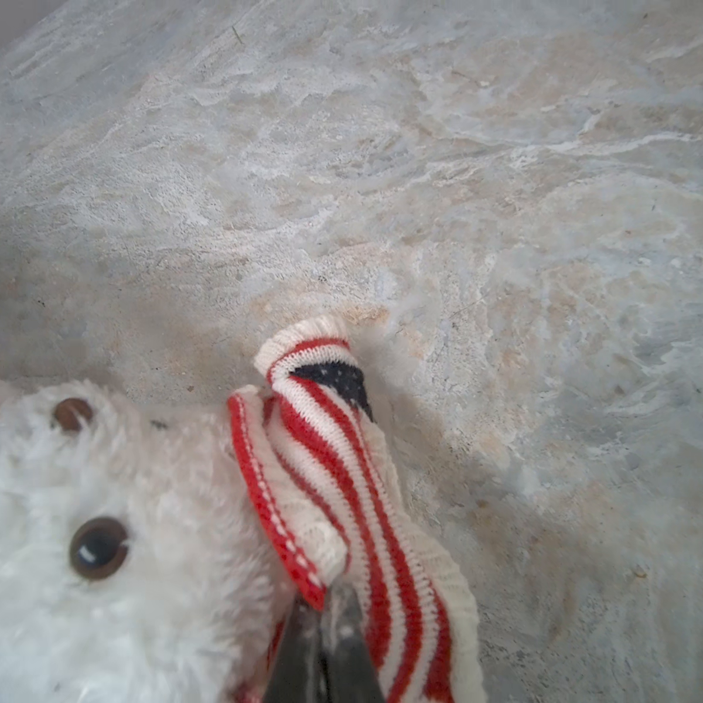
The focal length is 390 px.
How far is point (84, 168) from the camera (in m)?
0.353
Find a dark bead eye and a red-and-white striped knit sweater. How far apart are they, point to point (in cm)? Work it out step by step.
Dark bead eye: at (100, 548), depth ≈ 10.9 cm
Red-and-white striped knit sweater: at (311, 447), depth ≈ 11.5 cm
Difference in the image plane ≈ 6.3 cm
Depth difference = 11.5 - 10.9 = 0.6 cm
Distance = sqrt(difference in the image plane^2 + depth difference^2) = sqrt(6.3^2 + 0.6^2) = 6.3 cm
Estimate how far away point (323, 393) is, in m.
0.120
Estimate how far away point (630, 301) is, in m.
0.227
